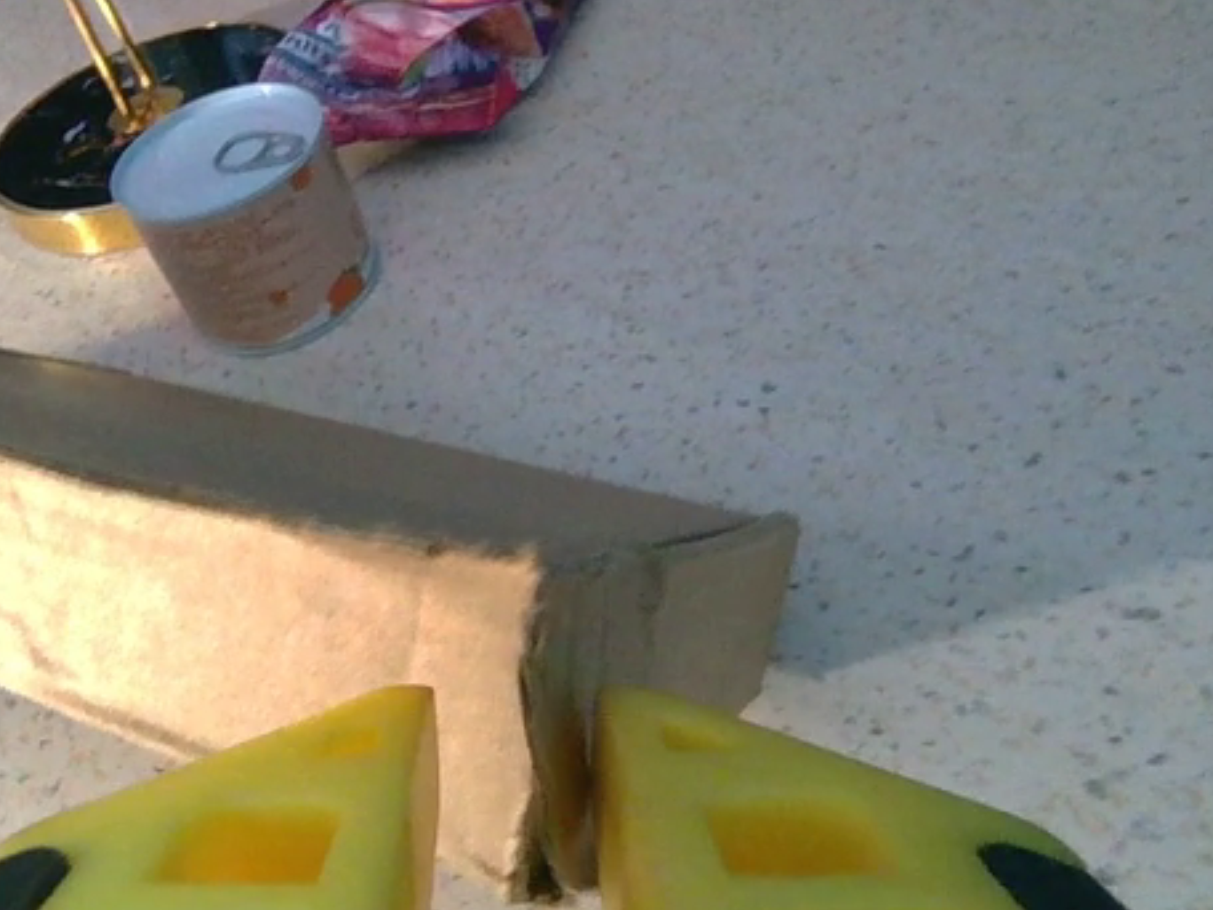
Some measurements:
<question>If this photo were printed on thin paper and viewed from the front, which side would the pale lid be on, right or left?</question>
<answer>Left</answer>
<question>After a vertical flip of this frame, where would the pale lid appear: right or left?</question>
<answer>Left</answer>
